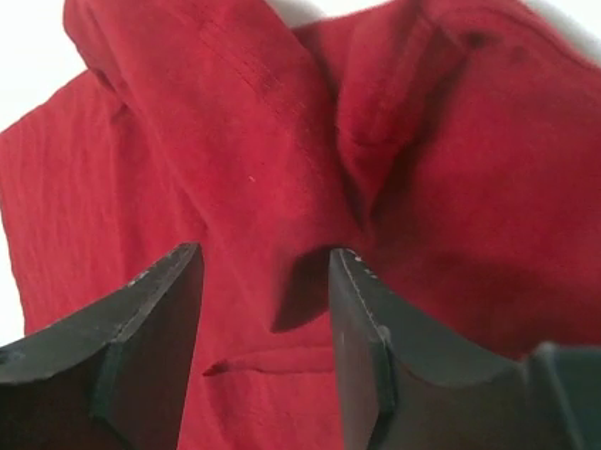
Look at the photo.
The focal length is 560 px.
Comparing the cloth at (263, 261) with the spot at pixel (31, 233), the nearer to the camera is the cloth at (263, 261).
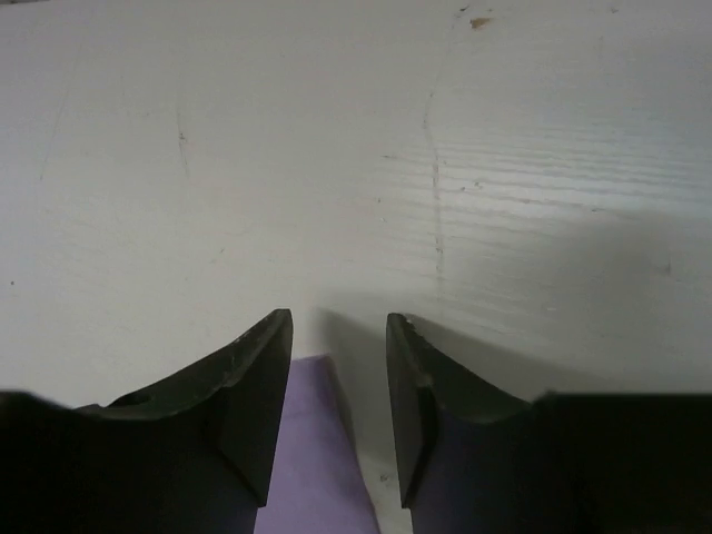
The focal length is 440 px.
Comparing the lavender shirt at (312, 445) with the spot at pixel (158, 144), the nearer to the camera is the lavender shirt at (312, 445).
